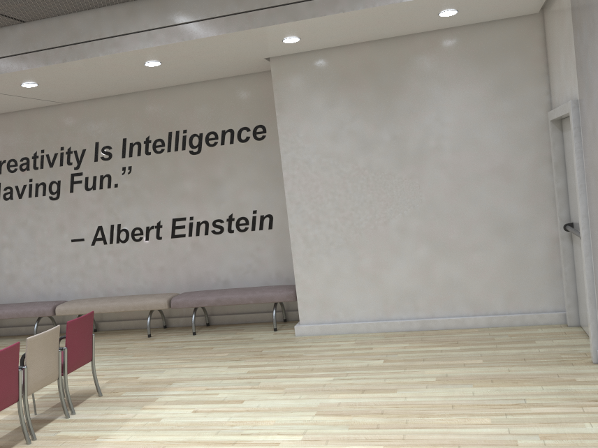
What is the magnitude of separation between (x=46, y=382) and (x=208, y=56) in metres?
3.89

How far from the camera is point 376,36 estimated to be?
23.2 feet

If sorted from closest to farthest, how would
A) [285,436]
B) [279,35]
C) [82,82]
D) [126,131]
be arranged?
1. [285,436]
2. [279,35]
3. [82,82]
4. [126,131]

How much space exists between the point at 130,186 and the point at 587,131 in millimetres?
6361

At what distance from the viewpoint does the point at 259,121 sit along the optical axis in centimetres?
864

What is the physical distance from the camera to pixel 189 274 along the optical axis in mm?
9127

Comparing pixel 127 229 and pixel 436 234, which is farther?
pixel 127 229

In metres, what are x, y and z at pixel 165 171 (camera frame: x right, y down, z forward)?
(-1.96, -0.77, 9.06)

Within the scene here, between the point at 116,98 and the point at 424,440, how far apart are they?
22.3 feet

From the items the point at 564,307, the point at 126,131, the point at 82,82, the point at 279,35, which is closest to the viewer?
the point at 279,35

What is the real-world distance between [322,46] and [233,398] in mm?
4101

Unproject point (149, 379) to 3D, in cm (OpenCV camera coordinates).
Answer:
(-162, 168, 675)

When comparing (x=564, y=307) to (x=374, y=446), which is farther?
(x=564, y=307)

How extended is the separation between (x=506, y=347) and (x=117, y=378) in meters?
4.21

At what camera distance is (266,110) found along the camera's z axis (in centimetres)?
860

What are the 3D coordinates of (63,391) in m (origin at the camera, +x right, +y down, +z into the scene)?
(-2.43, 1.74, 6.44)

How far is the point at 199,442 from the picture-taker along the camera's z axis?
4.93 metres

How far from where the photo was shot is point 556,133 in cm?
676

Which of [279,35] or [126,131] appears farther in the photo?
[126,131]

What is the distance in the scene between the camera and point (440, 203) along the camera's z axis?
7320mm

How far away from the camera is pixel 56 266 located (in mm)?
9669

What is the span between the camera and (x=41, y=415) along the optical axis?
5969 mm

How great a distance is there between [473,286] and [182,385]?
3.51 m
